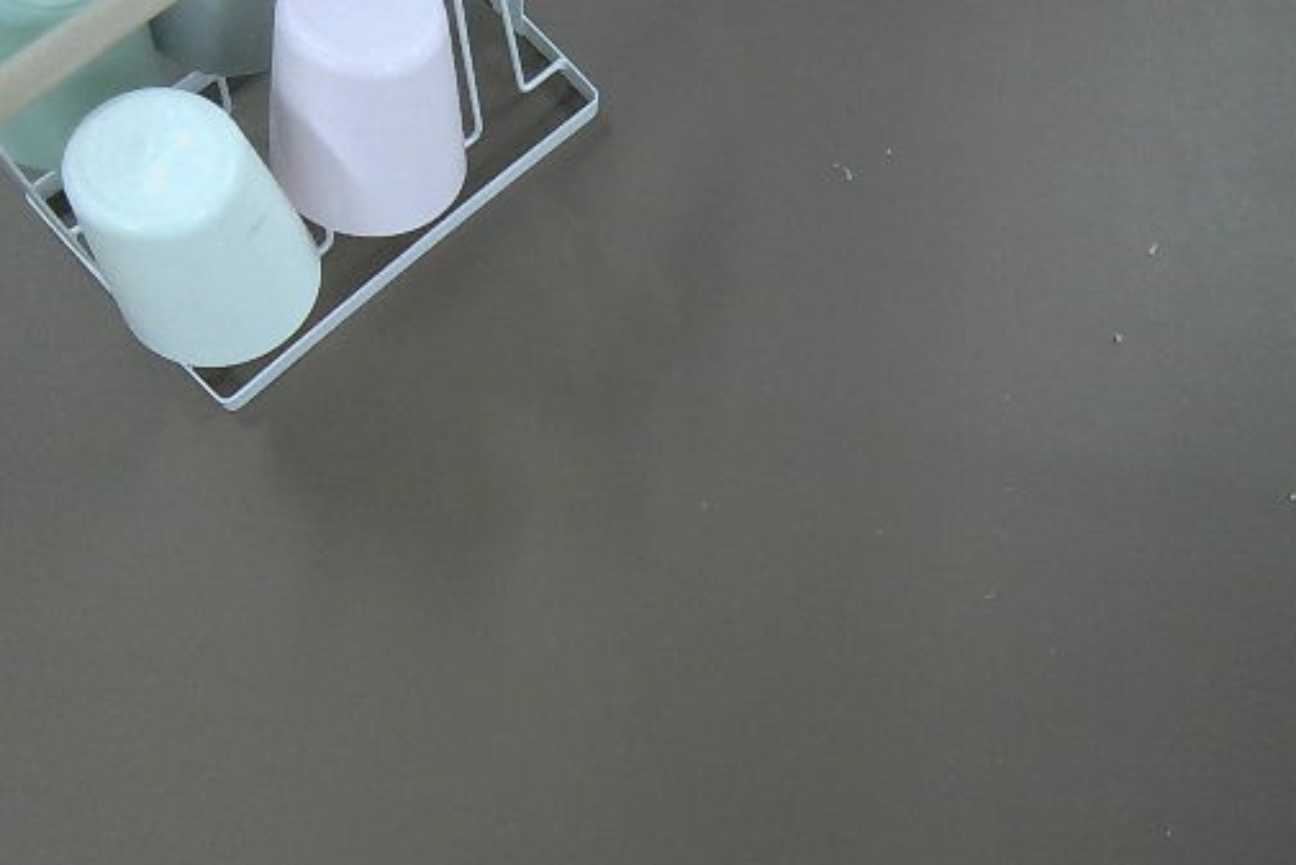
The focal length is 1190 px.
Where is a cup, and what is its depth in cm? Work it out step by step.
Position in the image: (198, 245)
Endpoints: (120, 96), (259, 356)
Size in the image = sqrt((259 - 120)^2 + (356 - 96)^2) = 295 px
Real size ≈ 10.4 cm
Distance = focal length * real size / size in the image = 1190 * 10.4 / 295 = 42.0 cm
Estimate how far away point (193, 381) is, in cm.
53.1
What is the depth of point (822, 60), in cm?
61.6
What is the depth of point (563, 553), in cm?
53.9
